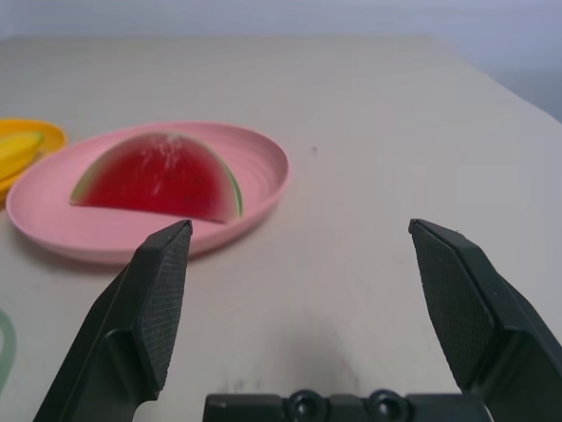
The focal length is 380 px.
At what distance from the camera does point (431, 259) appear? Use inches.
4.4 inches
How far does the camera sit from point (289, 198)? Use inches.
10.2 inches
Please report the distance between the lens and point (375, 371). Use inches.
6.2 inches
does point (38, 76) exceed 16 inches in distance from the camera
yes
